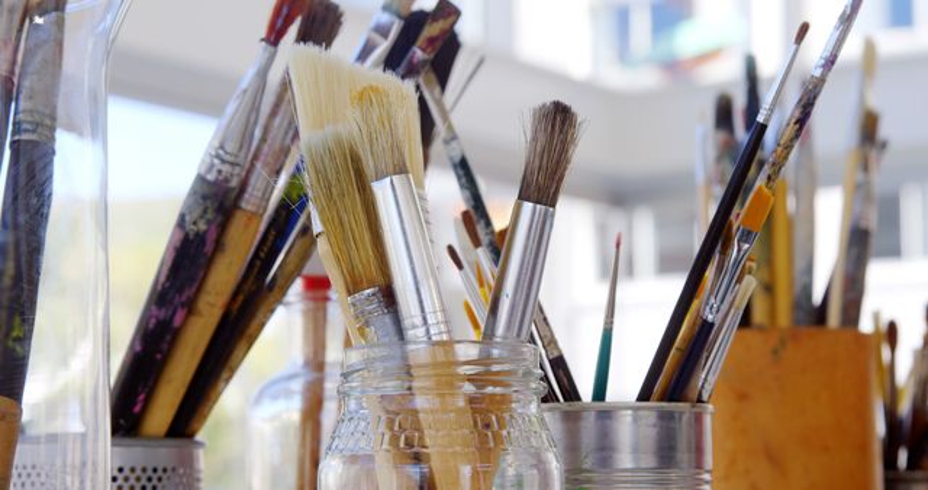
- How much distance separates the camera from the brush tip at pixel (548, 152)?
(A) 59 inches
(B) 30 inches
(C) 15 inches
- (B) 30 inches
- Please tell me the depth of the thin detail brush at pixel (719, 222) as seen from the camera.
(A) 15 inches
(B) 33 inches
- (B) 33 inches
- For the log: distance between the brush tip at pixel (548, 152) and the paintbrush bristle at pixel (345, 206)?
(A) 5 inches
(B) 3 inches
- (B) 3 inches
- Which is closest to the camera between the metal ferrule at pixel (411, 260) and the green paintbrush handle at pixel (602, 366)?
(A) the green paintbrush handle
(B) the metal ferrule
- (B) the metal ferrule
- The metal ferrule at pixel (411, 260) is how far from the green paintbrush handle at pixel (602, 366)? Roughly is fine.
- 6 inches
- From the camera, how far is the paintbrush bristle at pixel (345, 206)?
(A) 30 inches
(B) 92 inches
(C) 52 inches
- (A) 30 inches
